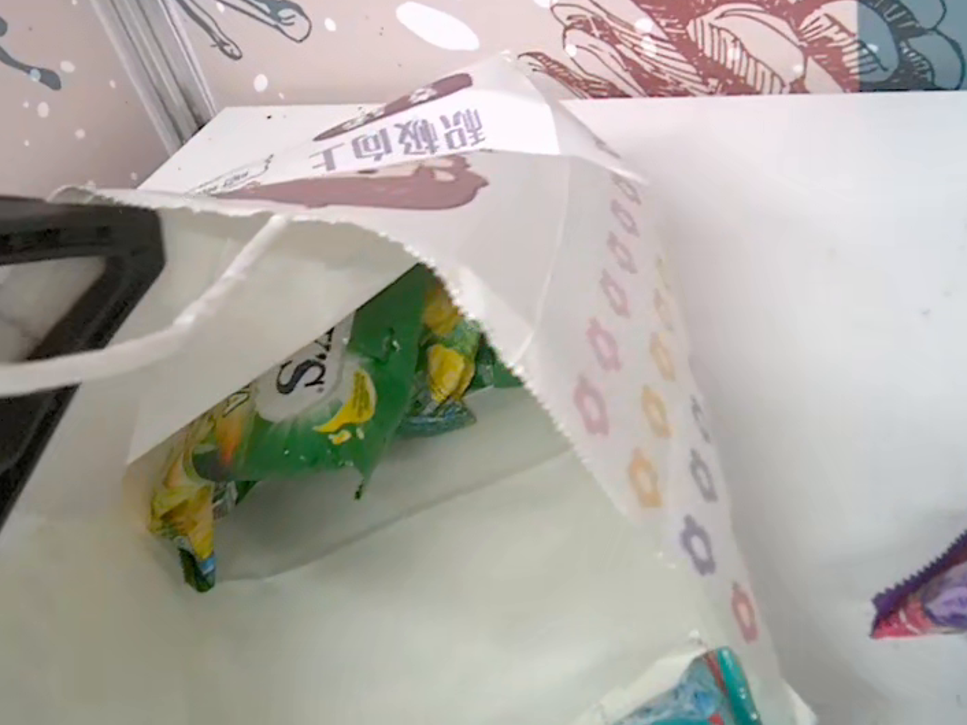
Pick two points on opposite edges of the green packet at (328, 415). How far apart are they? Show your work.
Real size ~ 12.6 cm
Endpoints: (158, 535), (420, 351)
Size in pixels = sqrt((420 - 158)**2 + (535 - 351)**2) = 320 px
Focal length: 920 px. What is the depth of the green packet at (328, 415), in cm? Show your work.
Depth = focal length * real size / size in pixels = 920 * 12.6 / 320 = 36.2 cm
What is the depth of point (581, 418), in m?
0.203
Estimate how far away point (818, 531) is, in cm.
32.6
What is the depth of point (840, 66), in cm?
53.7
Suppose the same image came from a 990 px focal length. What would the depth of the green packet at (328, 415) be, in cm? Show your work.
Depth = focal length * real size / size in pixels = 990 * 12.6 / 320 = 39.0 cm
